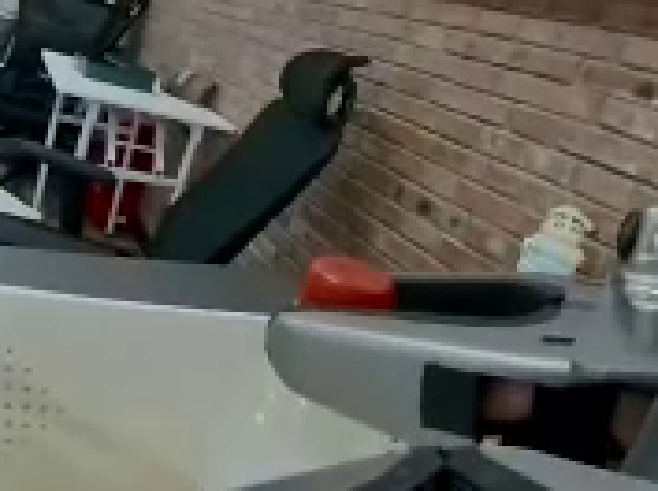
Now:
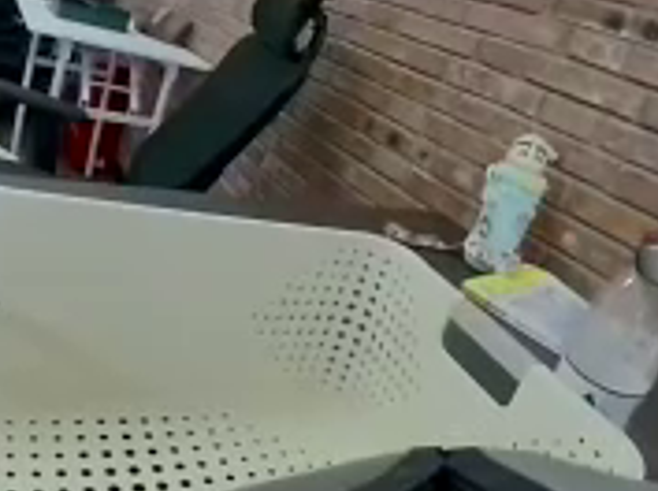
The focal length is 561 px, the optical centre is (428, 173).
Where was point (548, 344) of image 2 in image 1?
hidden
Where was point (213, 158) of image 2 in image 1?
[244, 226]
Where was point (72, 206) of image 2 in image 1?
[128, 311]
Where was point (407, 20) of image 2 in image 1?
[436, 87]
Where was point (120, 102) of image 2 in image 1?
[144, 161]
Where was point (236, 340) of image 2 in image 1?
[300, 439]
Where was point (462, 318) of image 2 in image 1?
hidden
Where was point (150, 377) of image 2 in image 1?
[215, 477]
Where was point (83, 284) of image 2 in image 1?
[152, 389]
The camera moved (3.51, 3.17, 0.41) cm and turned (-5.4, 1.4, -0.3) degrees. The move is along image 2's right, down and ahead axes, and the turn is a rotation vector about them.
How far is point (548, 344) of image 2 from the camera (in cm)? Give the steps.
Match in image 1: hidden, so can't triangulate
Depth by eye ~ 68.0 cm
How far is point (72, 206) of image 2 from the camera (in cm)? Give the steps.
Match in image 1: (128, 311)
Lens distortion: too large to triangulate
Depth by eye ~ 28.8 cm
